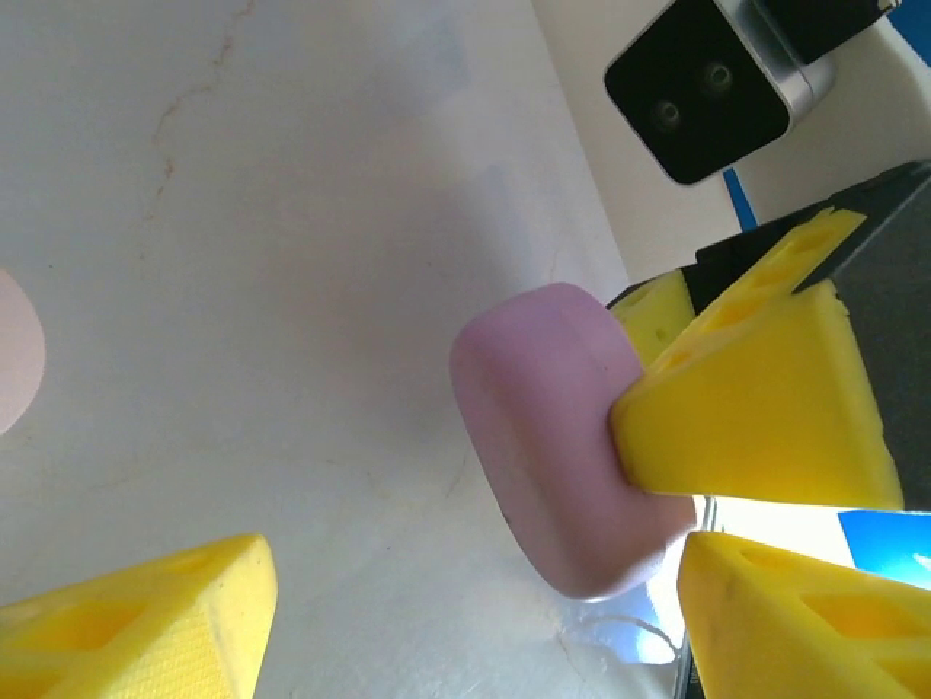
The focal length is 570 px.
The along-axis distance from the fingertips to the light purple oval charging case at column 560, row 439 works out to one centimetre.
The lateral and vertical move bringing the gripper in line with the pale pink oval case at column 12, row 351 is eight centimetres to the left and three centimetres up.
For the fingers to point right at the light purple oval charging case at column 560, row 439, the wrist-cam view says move up.
